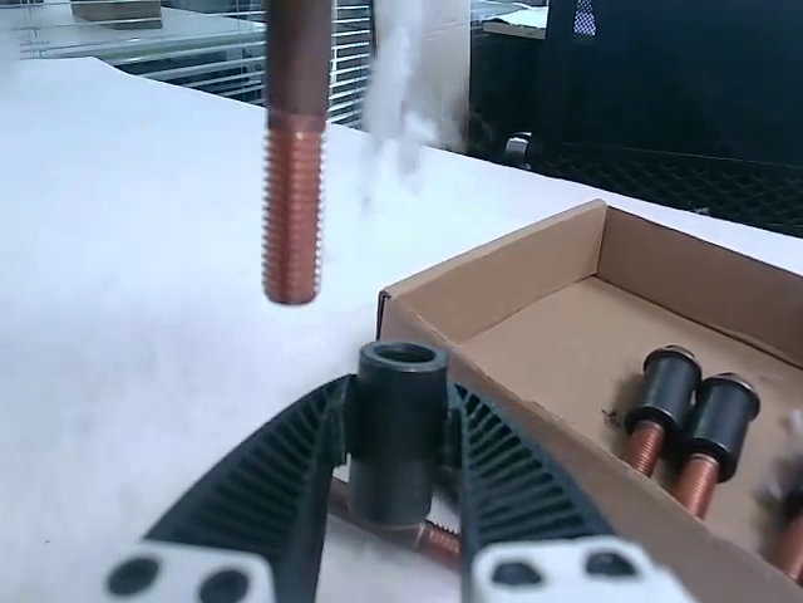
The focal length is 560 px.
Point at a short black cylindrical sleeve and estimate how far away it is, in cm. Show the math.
Location: (398, 434)
Edges: (384, 529), (407, 342)
Apparent size = √((407 − 384)² + (529 − 342)²) = 188 px
Actual size ≈ 4.2 cm
Distance from the camera = focal length × actual size ÷ apparent size = 560 × 4.2 ÷ 188 = 12.5 cm
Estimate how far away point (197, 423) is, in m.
0.21
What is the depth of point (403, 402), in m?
0.12
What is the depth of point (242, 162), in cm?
45.3
